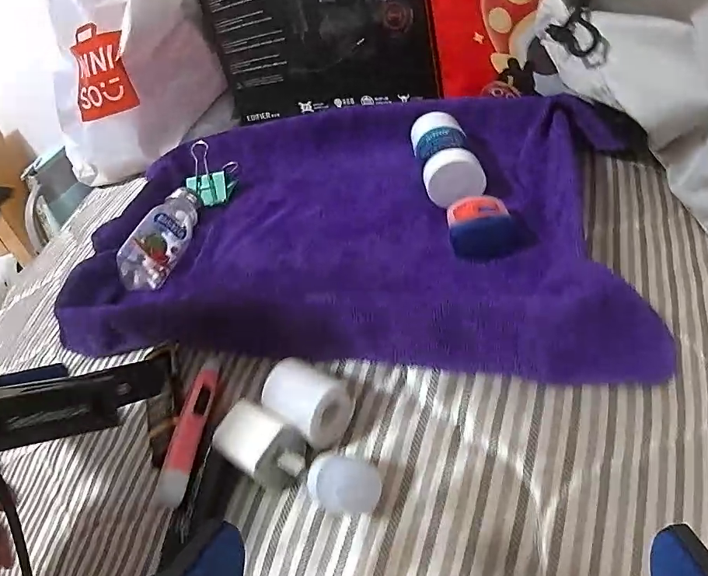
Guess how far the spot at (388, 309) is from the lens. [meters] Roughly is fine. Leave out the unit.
0.20

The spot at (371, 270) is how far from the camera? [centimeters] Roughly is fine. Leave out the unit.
27

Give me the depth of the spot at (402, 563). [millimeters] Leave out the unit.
156

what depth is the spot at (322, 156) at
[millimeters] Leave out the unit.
376

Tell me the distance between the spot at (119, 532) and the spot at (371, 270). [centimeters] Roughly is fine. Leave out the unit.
19

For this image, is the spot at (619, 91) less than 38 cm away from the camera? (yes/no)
Yes.

